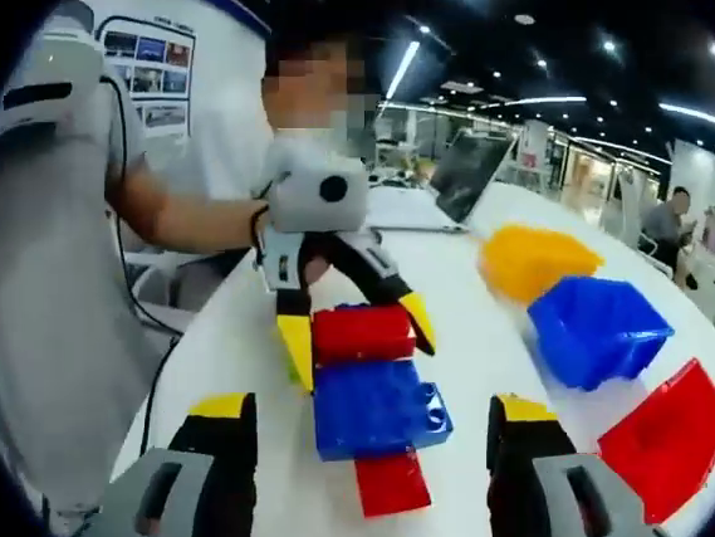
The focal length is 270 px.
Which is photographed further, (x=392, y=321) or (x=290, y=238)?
(x=290, y=238)

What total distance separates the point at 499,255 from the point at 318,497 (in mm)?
361

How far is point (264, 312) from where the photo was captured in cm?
29.1

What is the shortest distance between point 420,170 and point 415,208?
20.12 inches

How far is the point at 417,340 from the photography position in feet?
0.58

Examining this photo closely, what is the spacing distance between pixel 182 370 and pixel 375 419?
20.1cm

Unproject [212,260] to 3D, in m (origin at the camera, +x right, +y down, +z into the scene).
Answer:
(-0.412, -0.023, 0.677)

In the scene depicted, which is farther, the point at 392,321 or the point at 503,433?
the point at 392,321

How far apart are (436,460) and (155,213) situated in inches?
17.84

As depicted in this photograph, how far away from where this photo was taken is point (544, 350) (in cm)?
22.3

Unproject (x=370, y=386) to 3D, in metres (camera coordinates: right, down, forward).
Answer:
(0.006, 0.065, 0.136)

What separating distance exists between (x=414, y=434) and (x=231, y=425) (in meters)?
0.08

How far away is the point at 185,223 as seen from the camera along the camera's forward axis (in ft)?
0.98

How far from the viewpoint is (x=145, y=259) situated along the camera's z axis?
0.54 m

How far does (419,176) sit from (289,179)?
0.96 meters

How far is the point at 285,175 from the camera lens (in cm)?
19.0

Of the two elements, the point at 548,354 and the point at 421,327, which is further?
the point at 548,354

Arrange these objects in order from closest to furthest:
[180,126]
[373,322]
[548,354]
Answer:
[373,322], [548,354], [180,126]

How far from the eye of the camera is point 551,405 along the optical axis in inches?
6.72

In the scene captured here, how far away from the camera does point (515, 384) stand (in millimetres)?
199

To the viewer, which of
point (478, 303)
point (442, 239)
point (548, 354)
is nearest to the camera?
point (548, 354)

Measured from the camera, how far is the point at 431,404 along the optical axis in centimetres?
12.3

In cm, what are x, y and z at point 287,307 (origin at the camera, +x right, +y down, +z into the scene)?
(-4.4, 2.4, 16.0)
